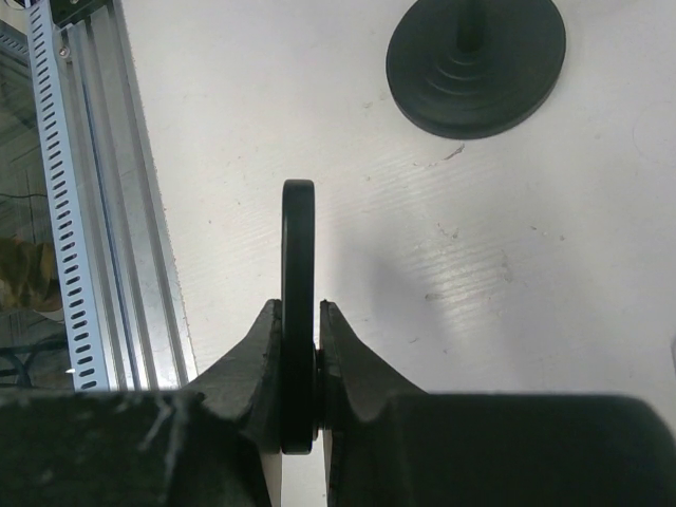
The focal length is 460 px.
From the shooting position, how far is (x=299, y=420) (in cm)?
10.7

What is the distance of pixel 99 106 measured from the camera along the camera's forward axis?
42.2 centimetres

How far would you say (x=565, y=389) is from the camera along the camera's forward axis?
0.270 m

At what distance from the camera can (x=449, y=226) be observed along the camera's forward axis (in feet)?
0.998

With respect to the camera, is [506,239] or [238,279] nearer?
[506,239]

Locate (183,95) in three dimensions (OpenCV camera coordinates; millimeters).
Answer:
(-134, -137, 388)

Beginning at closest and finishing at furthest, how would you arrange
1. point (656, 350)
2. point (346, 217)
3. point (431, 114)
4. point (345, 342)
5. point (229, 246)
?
1. point (345, 342)
2. point (656, 350)
3. point (431, 114)
4. point (346, 217)
5. point (229, 246)

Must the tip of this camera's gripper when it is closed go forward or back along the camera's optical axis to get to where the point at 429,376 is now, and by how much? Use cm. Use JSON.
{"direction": "forward", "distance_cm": 14.5}

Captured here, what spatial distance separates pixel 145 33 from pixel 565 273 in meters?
0.404

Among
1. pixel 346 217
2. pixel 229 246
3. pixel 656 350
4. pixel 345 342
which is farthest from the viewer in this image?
pixel 229 246

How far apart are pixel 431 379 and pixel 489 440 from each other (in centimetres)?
27.4

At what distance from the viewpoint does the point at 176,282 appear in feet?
1.202

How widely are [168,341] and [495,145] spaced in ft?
0.934

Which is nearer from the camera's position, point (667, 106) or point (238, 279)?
point (667, 106)

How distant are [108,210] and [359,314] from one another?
0.253m

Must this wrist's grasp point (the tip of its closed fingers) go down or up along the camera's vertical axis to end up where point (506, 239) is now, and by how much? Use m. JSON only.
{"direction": "up", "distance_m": 0.028}

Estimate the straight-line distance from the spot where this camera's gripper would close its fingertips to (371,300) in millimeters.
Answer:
168

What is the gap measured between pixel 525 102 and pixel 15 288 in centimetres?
95.2

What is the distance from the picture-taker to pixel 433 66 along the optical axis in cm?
30.9

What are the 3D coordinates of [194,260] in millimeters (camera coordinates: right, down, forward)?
(-115, 6, 360)

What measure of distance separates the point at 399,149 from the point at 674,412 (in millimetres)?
220

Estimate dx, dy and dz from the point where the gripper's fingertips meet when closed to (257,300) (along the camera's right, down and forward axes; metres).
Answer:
(-0.050, 0.016, 0.190)

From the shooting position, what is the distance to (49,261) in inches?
35.59

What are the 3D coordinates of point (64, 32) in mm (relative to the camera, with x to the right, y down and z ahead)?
(-283, -230, 454)

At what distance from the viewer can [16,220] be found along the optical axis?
1564 millimetres

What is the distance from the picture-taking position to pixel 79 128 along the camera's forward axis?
1.395 ft

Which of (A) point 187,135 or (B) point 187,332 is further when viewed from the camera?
(A) point 187,135
